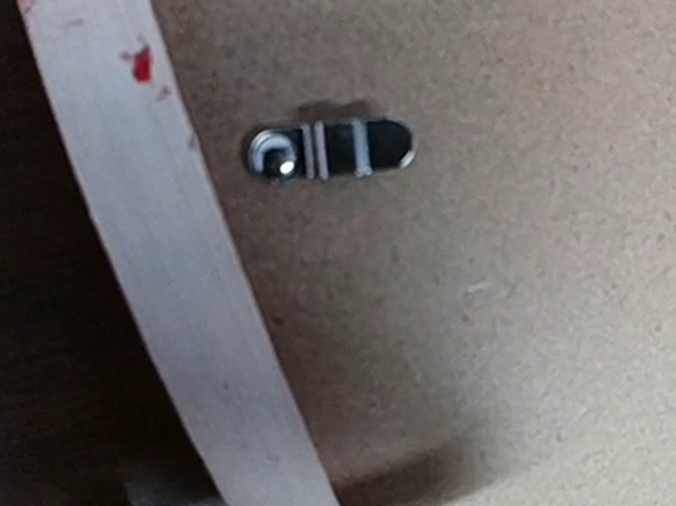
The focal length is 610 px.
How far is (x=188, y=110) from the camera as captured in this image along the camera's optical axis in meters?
0.085

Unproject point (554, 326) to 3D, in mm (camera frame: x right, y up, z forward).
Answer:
(42, -14, 114)

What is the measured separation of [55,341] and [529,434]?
90 mm

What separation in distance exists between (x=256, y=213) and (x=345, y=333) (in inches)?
0.99

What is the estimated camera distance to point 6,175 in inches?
3.29

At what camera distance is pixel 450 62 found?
0.097 m

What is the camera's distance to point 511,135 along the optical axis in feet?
0.339

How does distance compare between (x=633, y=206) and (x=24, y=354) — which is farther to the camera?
(x=633, y=206)

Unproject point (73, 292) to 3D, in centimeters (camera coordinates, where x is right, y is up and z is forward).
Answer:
(-4.1, -0.6, 9.0)

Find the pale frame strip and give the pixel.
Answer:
[148,208]

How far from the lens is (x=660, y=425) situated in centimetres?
12.8

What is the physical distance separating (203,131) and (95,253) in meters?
0.025

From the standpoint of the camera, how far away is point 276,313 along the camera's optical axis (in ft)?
0.316

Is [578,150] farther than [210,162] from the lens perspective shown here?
Yes

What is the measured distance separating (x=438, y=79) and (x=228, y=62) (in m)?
0.034

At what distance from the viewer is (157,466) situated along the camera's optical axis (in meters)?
0.099

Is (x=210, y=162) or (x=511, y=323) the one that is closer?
(x=210, y=162)

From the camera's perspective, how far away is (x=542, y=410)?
0.380ft
